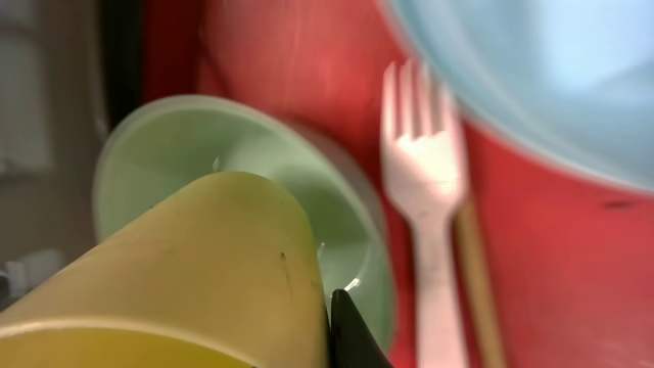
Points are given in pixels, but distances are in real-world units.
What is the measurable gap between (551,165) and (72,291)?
13.0cm

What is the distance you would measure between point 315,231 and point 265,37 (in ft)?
0.267

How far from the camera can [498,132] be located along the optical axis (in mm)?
108

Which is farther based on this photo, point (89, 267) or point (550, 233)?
point (550, 233)

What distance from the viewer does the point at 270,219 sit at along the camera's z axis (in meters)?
0.105

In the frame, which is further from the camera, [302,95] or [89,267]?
[302,95]

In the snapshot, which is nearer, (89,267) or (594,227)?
(89,267)

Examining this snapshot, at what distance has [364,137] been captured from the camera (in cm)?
12.5

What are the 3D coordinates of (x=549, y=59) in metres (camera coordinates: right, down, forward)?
(0.065, -0.036, 0.095)

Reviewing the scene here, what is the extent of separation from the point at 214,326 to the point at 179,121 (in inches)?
3.60

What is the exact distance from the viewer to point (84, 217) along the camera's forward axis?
14.7 centimetres

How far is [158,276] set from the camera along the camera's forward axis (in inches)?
2.65

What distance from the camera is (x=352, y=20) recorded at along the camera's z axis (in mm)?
114

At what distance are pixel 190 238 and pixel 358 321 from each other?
0.144ft

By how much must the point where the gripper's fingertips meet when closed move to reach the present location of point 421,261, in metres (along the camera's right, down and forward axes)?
(0.037, -0.005, 0.030)

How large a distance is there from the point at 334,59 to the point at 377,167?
4.3cm

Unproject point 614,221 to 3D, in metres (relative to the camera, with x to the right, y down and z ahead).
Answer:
(0.092, 0.012, 0.104)

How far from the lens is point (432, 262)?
12.3cm

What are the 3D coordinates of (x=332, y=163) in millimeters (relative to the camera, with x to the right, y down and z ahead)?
(3, -8, 124)

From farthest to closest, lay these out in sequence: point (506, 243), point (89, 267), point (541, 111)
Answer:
point (506, 243) > point (541, 111) > point (89, 267)

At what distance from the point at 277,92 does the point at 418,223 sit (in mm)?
75

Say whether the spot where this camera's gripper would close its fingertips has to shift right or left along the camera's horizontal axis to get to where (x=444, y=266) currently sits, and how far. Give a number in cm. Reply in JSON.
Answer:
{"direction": "right", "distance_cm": 4.5}

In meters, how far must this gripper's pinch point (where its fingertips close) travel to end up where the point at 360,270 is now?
0.046

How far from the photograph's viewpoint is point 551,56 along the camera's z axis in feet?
0.309

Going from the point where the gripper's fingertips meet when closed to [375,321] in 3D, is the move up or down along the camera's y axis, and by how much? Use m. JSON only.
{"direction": "down", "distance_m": 0.020}

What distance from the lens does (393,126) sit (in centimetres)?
10.8

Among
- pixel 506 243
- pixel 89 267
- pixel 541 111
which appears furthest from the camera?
pixel 506 243
